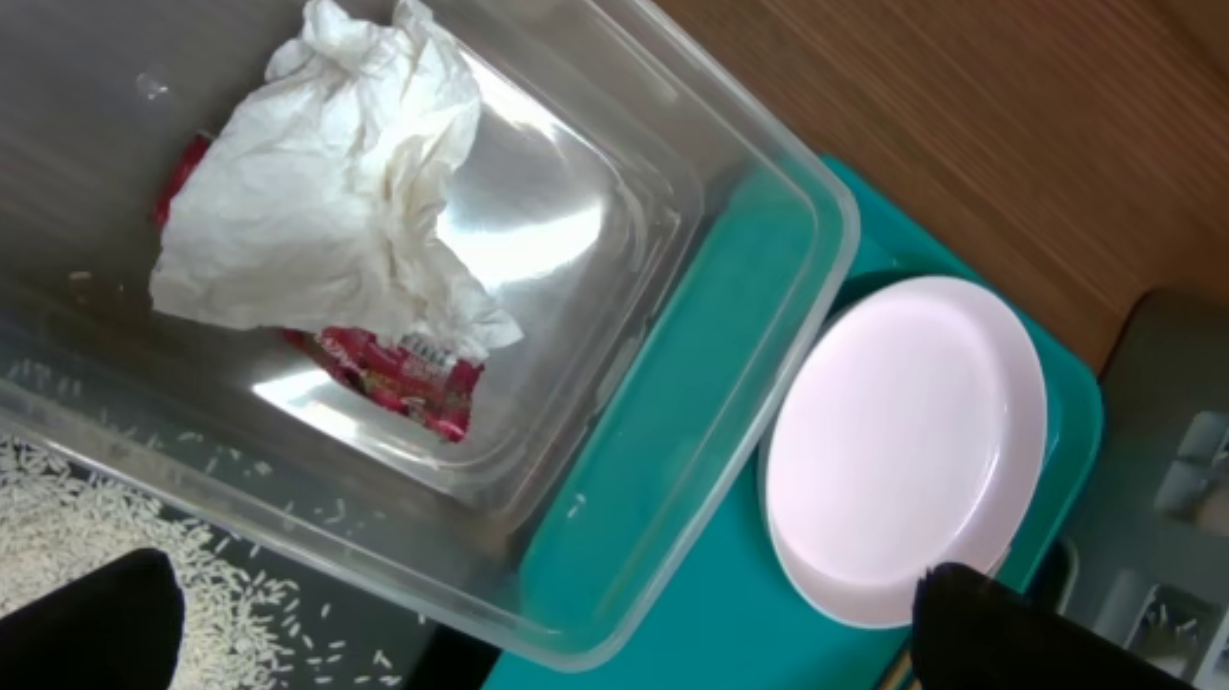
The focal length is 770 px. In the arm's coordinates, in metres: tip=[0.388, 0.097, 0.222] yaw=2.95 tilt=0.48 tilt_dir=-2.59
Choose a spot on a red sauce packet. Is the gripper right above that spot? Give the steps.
Red sauce packet: pixel (410, 376)
Going straight down, the gripper lands at: (361, 348)
Error right in the picture ~ 0.018 m
Error up in the picture ~ -0.012 m
Picture right, in the arm's axes = (cos(yaw), sin(yaw)) = (cos(2.95), sin(2.95)) = (-0.982, 0.190)
Picture up, in the arm's axes = (-sin(yaw), cos(yaw)) = (-0.190, -0.982)
Move = error right * picture right + error up * picture up = 0.018 * (-0.982, 0.190) + (-0.012) * (-0.190, -0.982) = (-0.015, 0.015) m
Target = tip + move = (0.388, 0.097) + (-0.015, 0.015) = (0.373, 0.112) m
Length of the move = sqrt((-0.015)**2 + 0.015**2) = 0.021 m
Lined up (within 0.02 m)? 0.021 >= 0.02, so no
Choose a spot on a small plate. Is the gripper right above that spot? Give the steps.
Small plate: pixel (904, 450)
Going straight down, the gripper lands at: (361, 348)
Error right in the picture ~ 0.292 m
Error up in the picture ~ -0.078 m
Picture right, in the arm's axes = (cos(yaw), sin(yaw)) = (cos(2.95), sin(2.95)) = (-0.982, 0.190)
Picture up, in the arm's axes = (-sin(yaw), cos(yaw)) = (-0.190, -0.982)
Move = error right * picture right + error up * picture up = 0.292 * (-0.982, 0.190) + (-0.078) * (-0.190, -0.982) = (-0.272, 0.132) m
Target = tip + move = (0.388, 0.097) + (-0.272, 0.132) = (0.116, 0.229) m
Length of the move = sqrt((-0.272)**2 + 0.132**2) = 0.302 m
Lined up (within 0.02 m)? 0.302 >= 0.02, so no
